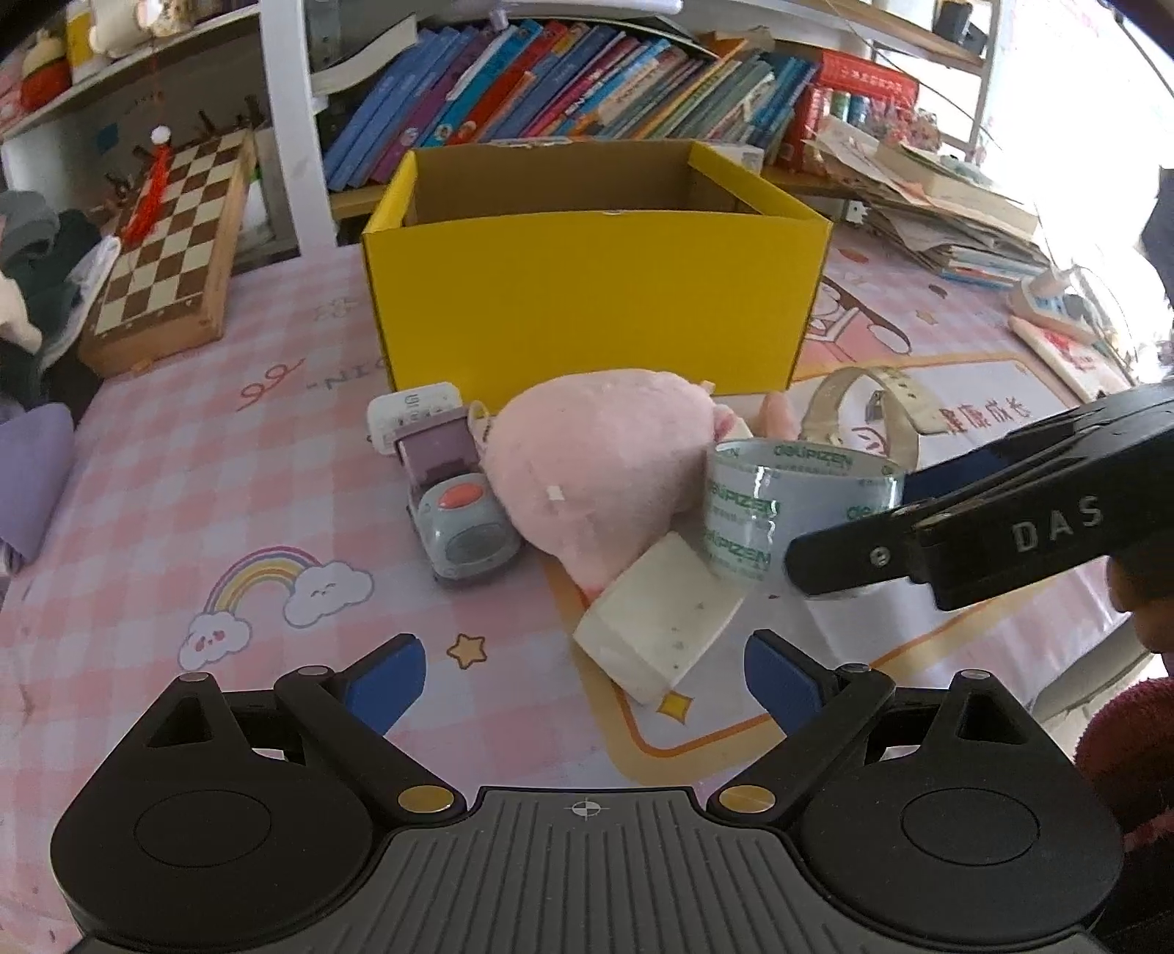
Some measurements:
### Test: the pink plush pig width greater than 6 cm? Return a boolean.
true

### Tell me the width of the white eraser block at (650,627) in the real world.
roughly 5.4 cm

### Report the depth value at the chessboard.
roughly 33.1 cm

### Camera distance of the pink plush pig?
roughly 19.4 cm

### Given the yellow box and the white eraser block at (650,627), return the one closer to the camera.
the white eraser block

